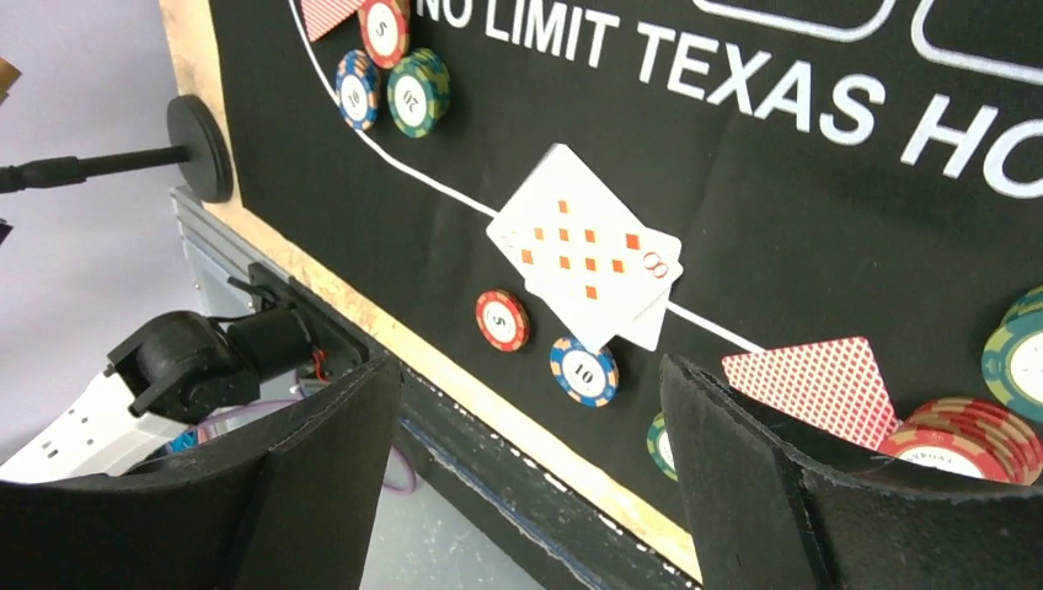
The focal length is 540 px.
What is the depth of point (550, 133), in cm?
27.0
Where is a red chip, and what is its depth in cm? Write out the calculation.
Pixel: (501, 320)
Endpoints: (488, 290), (517, 349)
Size in the image = √((517 - 488)² + (349 - 290)²) = 66 px
Physical size ≈ 4.1 cm
Depth = focal length · physical size / size in the image = 540 · 4.1 / 66 = 33.5 cm
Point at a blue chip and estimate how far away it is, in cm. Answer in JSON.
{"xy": [586, 370], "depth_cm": 29.1}
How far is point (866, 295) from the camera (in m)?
0.202
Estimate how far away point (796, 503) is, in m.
0.074
